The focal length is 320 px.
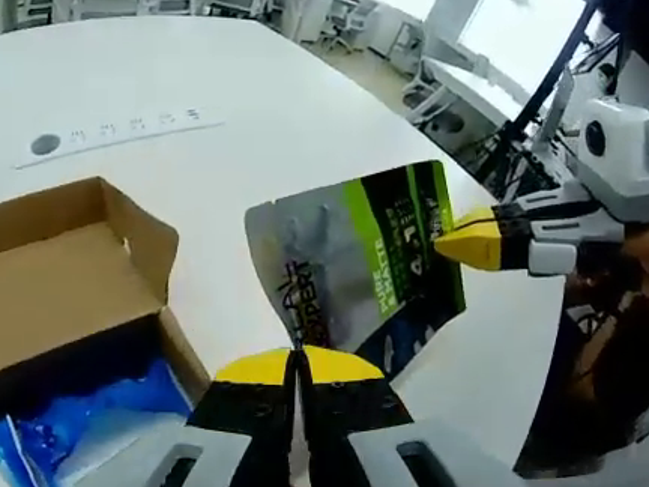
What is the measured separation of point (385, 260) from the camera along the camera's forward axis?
17.8 cm

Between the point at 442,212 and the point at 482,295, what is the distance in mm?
238

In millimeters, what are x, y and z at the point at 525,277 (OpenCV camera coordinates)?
(339, 66, 459)

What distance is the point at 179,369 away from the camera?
0.460ft

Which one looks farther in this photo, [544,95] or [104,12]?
[104,12]

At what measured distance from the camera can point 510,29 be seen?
3121 millimetres

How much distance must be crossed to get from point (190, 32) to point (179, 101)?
1.262 ft

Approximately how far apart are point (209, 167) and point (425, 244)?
0.26 m

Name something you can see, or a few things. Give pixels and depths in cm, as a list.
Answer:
- white worktop (184,172): 31.9 cm
- white power strip (116,130): 31.4 cm

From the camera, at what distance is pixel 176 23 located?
0.63m

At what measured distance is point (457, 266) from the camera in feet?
0.70

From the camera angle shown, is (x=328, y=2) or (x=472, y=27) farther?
(x=472, y=27)

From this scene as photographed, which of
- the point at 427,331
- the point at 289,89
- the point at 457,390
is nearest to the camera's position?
the point at 427,331

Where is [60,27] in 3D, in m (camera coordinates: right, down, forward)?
(-0.635, -0.503, 0.427)

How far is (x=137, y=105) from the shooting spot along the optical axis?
356mm

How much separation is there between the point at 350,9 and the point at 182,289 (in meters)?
4.70

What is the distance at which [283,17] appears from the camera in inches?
112.79

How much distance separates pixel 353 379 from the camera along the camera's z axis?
0.09m
